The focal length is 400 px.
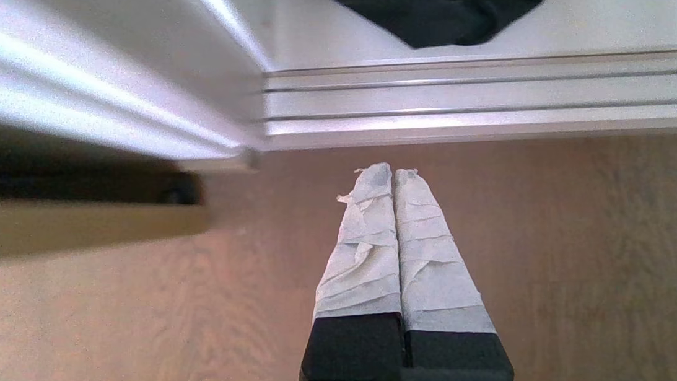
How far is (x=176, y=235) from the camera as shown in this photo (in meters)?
0.549

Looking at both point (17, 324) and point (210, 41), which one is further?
point (17, 324)

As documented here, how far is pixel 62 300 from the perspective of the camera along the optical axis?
0.683 meters

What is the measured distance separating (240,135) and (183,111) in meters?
0.146

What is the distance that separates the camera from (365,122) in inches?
22.66

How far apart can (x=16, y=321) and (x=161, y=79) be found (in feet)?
2.137

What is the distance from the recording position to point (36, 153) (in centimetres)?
37.0

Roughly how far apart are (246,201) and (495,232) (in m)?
0.399

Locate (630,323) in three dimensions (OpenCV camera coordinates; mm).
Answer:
(449, 204, 593)

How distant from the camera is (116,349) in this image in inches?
26.44

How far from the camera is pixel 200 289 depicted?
660mm

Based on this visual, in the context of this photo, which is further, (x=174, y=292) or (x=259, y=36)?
(x=174, y=292)

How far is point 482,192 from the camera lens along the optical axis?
62.3 cm

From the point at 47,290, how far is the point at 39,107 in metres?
0.543

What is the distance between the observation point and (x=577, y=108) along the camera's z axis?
54.6 centimetres

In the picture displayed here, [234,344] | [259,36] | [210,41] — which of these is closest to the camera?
[210,41]

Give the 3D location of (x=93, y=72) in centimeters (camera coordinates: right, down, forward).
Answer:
(-15.4, -7.4, 25.6)

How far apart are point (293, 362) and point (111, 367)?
31.2cm

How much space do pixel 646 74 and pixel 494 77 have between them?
0.685ft

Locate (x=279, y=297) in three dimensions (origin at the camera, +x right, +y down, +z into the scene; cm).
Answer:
(-9.5, 17.4, 64.7)

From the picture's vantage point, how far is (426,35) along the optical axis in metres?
0.518

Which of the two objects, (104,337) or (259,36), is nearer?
(259,36)

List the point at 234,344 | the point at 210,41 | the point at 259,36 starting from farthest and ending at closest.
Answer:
the point at 234,344 > the point at 259,36 > the point at 210,41
